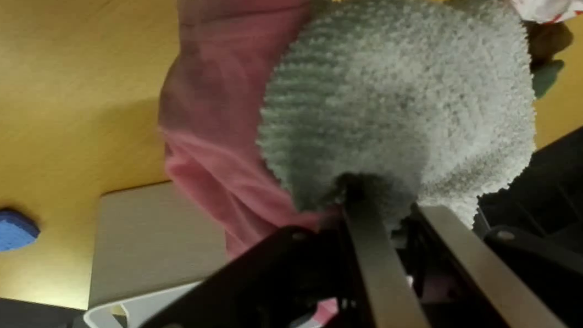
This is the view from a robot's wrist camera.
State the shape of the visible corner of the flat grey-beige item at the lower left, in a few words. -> Roughly a right angle
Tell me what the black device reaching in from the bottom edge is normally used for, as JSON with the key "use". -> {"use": "gripping and picking up objects"}
Of the two, the spot at (229, 70) and the fluffy white cloth at (404, 89), which one is farther back? -> the spot at (229, 70)
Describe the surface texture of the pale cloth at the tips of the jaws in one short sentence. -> It is fluffy and bumpy, with ridges along its left side.
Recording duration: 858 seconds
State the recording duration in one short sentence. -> The recording duration is 858 seconds.
